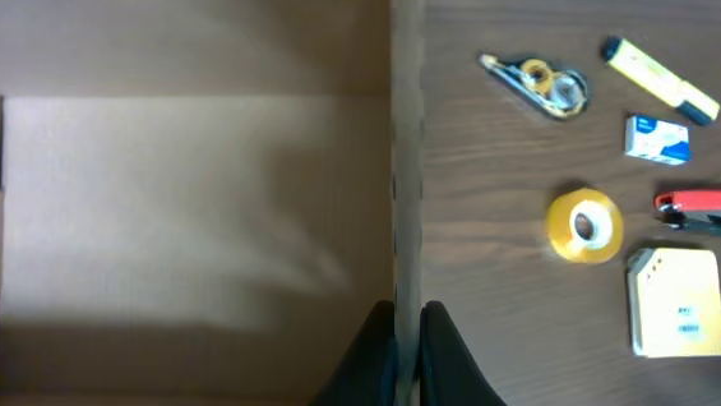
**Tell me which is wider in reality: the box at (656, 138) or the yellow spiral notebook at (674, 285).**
The yellow spiral notebook.

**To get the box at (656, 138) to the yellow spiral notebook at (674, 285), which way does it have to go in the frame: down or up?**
Down.

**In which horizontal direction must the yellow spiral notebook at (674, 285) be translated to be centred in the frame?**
Left.

